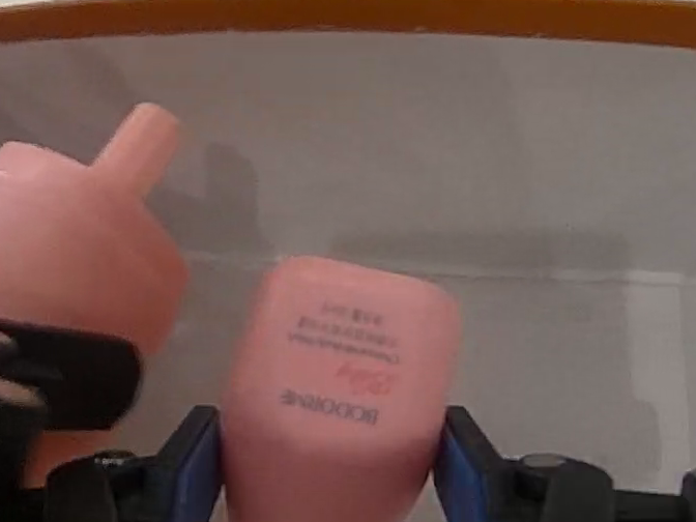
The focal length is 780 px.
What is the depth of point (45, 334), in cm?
11.7
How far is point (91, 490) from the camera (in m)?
0.094
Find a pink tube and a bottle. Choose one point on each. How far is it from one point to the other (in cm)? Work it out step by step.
Pink tube: pixel (339, 403), depth ≈ 13.5 cm
Bottle: pixel (52, 258), depth ≈ 13.9 cm
Gap in the image plane ≈ 5.9 cm
Depth gap = 13.9 - 13.5 = 0.4 cm
Straight-line distance = sqrt(gap in the image plane^2 + depth gap^2) = sqrt(5.9^2 + 0.4^2) = 5.9 cm
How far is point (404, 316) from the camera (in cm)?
14.4
